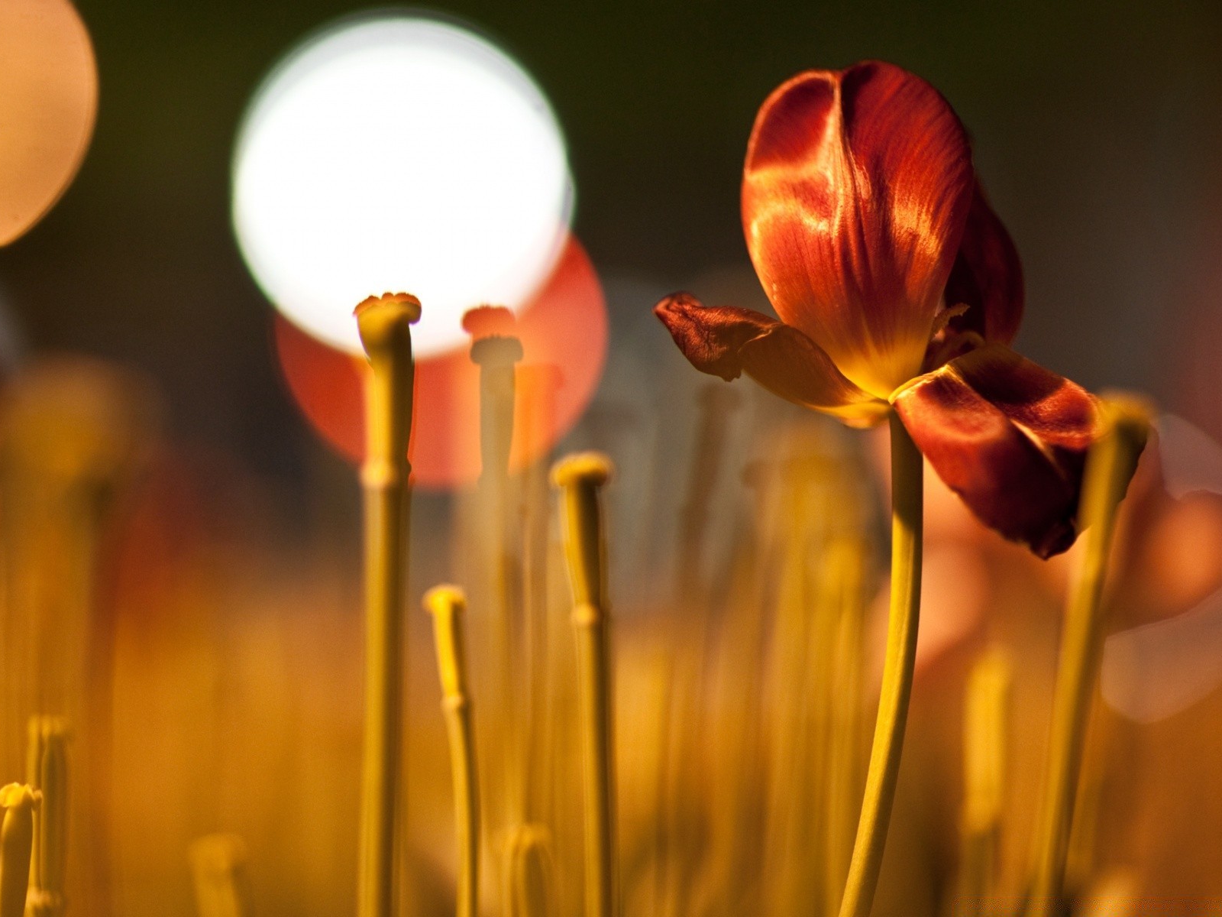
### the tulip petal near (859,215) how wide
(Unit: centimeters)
The tulip petal near (859,215): about 4.0 centimeters.

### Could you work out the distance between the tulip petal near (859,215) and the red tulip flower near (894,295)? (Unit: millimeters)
Just about 15 millimeters.

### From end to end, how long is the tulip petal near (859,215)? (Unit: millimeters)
About 57 millimeters.

